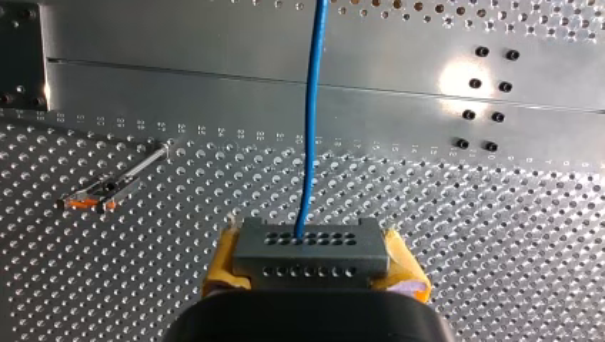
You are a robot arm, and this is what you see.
the spot at (x=239, y=181) camera distance: 45.3 cm.
the spot at (x=492, y=208) camera range: 46.4 cm.
the spot at (x=430, y=200) depth (from camera): 46.1 cm.
